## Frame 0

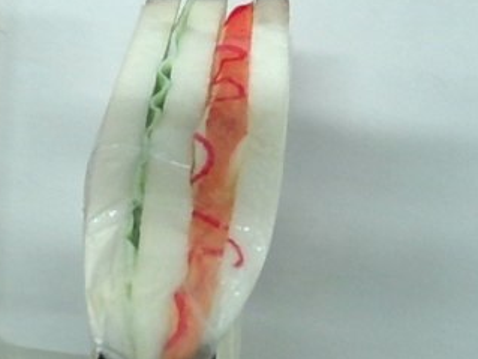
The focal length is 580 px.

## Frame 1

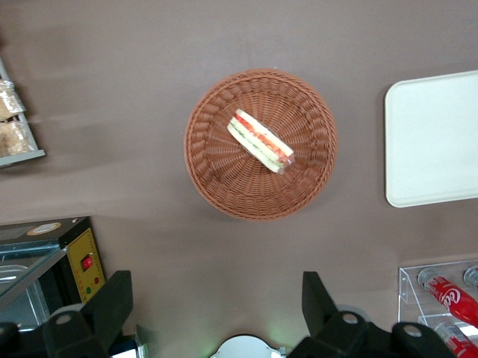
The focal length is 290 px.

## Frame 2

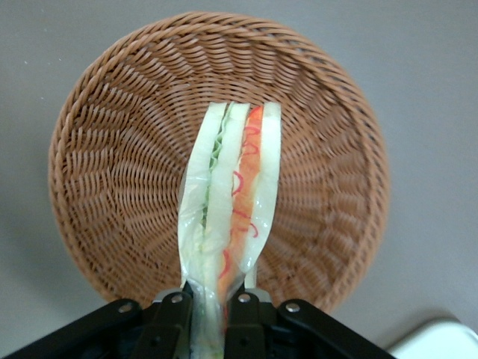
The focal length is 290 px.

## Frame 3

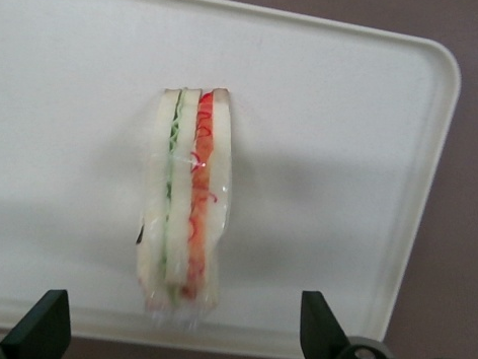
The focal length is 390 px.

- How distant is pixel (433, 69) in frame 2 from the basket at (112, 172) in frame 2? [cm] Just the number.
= 32.2
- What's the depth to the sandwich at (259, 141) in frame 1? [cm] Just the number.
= 51.0
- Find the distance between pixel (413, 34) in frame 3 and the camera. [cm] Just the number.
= 28.8
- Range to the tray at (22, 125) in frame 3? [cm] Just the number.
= 27.5
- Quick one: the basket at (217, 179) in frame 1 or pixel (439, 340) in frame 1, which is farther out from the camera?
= basket at (217, 179) in frame 1
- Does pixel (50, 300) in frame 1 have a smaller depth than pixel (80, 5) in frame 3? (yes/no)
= No.
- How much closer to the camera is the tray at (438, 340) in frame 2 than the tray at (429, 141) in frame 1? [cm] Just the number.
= 28.8
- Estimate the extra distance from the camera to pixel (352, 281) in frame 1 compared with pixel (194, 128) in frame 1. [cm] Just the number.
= 14.2
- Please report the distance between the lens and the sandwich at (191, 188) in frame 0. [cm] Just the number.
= 14.5
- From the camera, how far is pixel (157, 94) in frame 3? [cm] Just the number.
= 27.9
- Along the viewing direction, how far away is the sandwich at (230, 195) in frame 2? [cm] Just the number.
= 14.2
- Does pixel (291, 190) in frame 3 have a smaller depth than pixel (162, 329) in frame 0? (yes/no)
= No.
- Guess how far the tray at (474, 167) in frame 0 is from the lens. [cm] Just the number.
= 30.6
